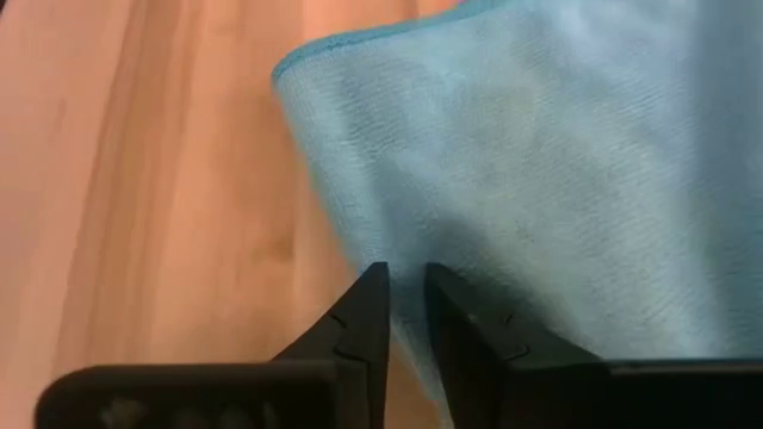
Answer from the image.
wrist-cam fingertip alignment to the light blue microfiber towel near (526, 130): right by 36mm and up by 37mm
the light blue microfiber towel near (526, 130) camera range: 124mm
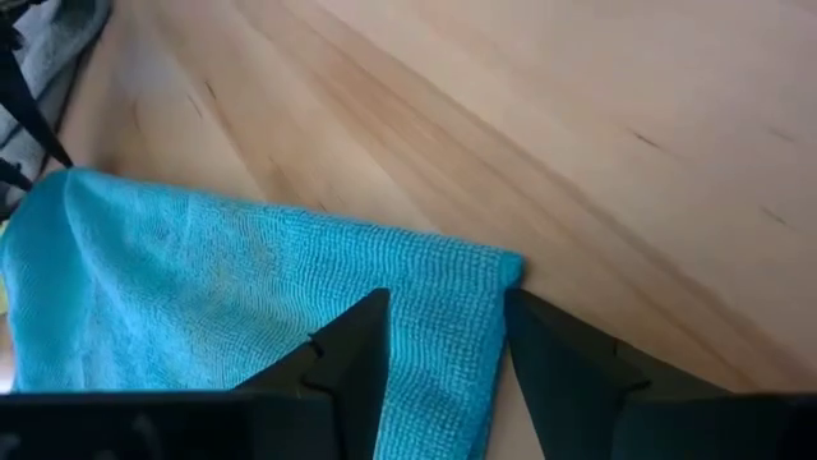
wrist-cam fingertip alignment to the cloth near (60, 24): left by 244mm and up by 93mm
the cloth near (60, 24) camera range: 271mm
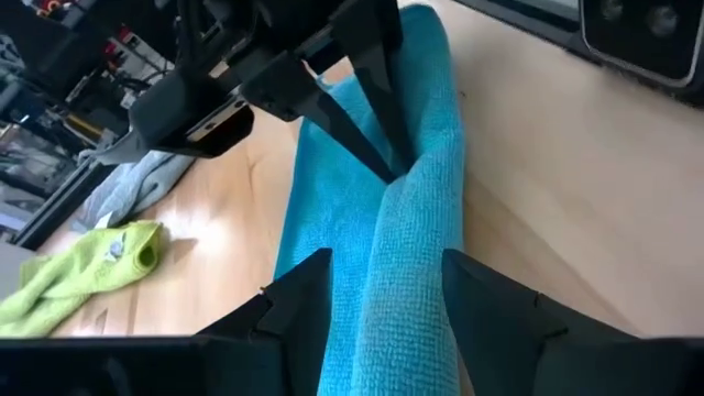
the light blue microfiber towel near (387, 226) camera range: 138mm
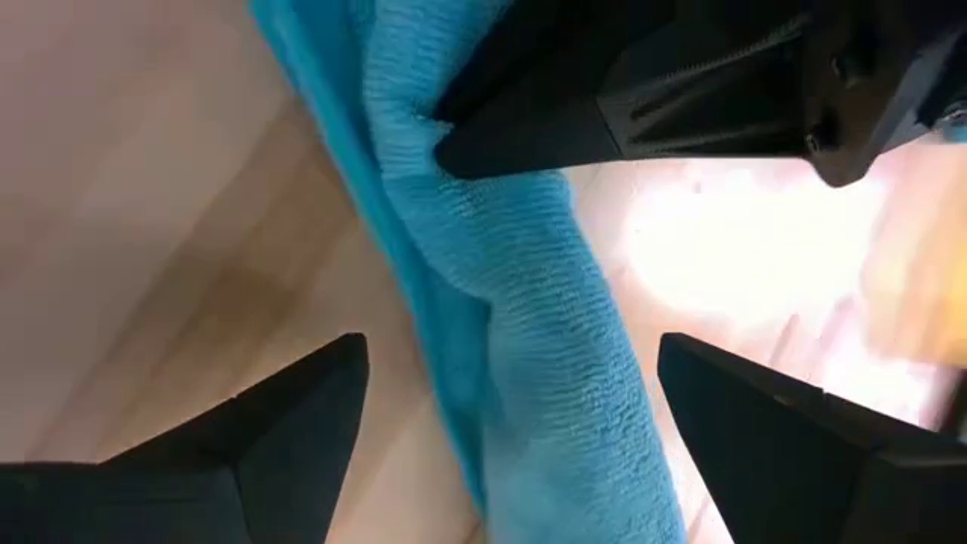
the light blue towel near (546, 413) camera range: 124mm
